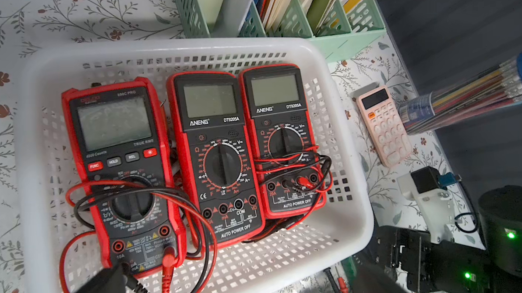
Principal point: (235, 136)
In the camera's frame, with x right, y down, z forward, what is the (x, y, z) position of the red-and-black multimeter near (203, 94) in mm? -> (-37, -48, 282)
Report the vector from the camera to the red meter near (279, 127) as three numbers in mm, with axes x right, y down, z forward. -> (56, -13, 320)
